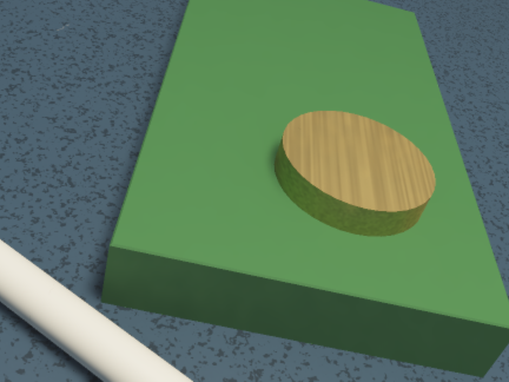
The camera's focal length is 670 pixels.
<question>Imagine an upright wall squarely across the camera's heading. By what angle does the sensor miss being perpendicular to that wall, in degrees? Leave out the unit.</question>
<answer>52</answer>
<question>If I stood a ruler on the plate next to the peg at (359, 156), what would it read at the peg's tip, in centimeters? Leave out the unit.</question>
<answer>1.0</answer>
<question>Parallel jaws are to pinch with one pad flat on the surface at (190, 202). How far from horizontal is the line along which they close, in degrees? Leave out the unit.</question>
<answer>90</answer>
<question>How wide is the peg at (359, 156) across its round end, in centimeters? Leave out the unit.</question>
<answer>4.8</answer>
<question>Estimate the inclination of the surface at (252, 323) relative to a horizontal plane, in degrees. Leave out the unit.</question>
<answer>90</answer>
